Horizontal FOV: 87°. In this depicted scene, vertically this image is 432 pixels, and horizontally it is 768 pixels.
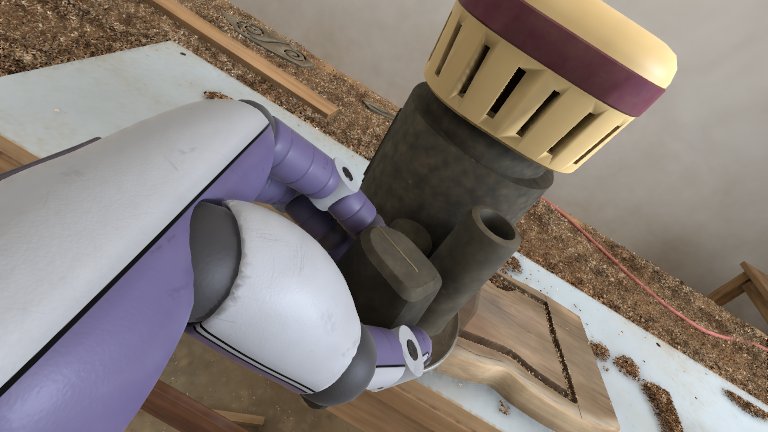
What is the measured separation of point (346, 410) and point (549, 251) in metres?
0.413

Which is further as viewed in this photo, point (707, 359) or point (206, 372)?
point (206, 372)

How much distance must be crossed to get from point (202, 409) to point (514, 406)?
0.363m

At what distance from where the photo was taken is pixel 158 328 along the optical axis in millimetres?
62

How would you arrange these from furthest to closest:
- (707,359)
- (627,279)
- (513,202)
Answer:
1. (627,279)
2. (707,359)
3. (513,202)

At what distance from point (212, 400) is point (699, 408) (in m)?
0.965

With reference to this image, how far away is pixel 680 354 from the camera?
1.928ft

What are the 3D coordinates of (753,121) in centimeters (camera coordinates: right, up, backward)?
(175.0, 44.8, -193.4)

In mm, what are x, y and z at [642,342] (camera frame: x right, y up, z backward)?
(356, -174, -563)

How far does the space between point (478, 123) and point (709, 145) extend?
2431 mm

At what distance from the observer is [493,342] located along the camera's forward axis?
1.257ft

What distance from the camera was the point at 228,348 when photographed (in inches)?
3.34

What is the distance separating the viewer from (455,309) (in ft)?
0.745

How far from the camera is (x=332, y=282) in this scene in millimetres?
95

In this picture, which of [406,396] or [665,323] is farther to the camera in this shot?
[665,323]

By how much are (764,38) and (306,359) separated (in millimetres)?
2497

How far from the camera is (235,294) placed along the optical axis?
0.257 ft

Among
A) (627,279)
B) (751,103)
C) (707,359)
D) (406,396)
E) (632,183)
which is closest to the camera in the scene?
(406,396)

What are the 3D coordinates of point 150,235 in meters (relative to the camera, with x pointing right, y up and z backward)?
(-0.037, -0.003, -0.065)

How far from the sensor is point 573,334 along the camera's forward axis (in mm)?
451

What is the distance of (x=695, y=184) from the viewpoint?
214.3cm

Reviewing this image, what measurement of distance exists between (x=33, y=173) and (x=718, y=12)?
7.984ft
